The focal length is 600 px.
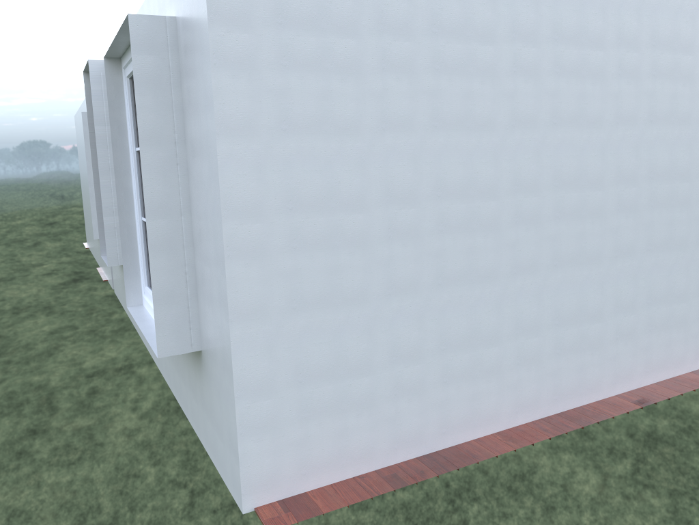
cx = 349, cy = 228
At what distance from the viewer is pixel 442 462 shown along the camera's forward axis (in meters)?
3.59

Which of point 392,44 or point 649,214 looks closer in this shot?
point 392,44

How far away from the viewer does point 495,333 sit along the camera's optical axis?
3857mm

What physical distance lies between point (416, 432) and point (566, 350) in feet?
4.16

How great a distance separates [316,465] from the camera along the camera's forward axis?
336 centimetres

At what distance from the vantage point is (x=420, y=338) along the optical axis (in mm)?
3600

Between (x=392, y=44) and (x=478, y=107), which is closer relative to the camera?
(x=392, y=44)

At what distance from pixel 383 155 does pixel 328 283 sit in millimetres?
772

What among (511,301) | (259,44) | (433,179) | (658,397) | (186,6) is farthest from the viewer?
(658,397)

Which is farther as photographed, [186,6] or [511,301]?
[511,301]

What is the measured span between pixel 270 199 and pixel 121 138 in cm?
228

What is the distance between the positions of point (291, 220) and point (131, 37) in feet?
4.57

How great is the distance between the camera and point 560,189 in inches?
158

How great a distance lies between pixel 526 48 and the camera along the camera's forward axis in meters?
3.77

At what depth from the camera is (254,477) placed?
320 centimetres

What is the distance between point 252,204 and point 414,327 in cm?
124

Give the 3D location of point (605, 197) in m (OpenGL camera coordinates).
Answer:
(1.78, 0.22, -4.20)

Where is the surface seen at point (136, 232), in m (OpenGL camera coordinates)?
(-1.73, -0.03, -4.90)

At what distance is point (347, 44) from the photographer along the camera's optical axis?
3.22 meters

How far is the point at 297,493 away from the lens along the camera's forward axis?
10.9ft

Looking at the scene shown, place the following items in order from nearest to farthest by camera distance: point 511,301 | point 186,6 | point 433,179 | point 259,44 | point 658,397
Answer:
point 259,44
point 186,6
point 433,179
point 511,301
point 658,397

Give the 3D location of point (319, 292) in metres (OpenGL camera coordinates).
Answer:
(-0.16, -0.34, -3.27)

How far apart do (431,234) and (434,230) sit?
0.03 meters
